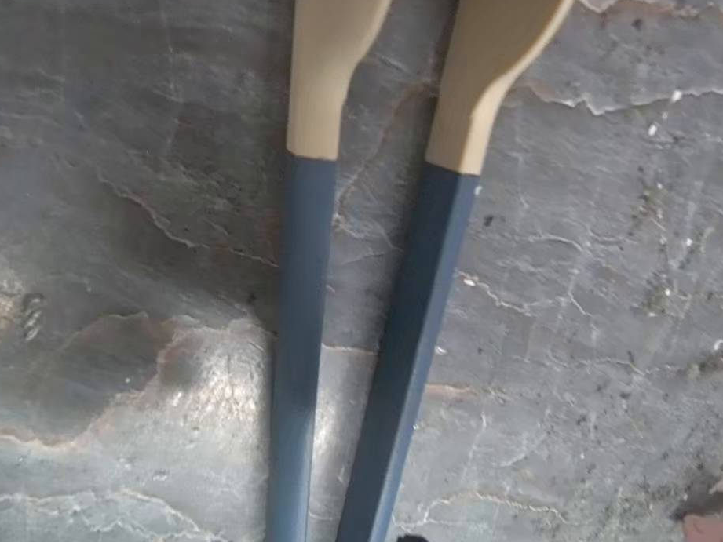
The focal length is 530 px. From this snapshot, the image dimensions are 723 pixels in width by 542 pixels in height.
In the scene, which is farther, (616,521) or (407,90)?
(616,521)

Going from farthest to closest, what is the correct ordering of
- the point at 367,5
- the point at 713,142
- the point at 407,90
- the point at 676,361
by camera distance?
the point at 676,361, the point at 713,142, the point at 407,90, the point at 367,5

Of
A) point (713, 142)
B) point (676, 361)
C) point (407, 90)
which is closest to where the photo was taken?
point (407, 90)

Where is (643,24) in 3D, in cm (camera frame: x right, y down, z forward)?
(6.7, -5.6, 13.5)

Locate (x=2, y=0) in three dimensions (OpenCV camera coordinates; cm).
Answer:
(-6.2, -4.3, 8.6)

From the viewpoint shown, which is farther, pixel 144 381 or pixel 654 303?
pixel 654 303

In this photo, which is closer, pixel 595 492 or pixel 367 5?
pixel 367 5

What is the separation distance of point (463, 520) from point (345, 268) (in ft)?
0.296

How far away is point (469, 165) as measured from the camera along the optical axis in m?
0.115

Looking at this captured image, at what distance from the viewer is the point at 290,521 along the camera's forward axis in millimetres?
133

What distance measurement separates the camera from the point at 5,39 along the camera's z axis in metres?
0.087

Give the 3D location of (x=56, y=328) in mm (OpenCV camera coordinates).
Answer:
(-64, 11, 104)

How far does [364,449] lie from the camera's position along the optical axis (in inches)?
5.48

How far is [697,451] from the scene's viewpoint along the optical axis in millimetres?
197

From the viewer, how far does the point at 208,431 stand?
12.4 centimetres

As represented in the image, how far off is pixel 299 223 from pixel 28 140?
0.173 ft

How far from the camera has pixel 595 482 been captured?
0.182m

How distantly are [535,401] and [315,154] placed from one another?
10.1 centimetres

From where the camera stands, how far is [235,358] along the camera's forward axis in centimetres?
12.1

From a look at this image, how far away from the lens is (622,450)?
182 mm

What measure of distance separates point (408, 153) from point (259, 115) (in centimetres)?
3.5

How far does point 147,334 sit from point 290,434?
4.0 cm

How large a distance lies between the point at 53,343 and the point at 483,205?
10.3cm
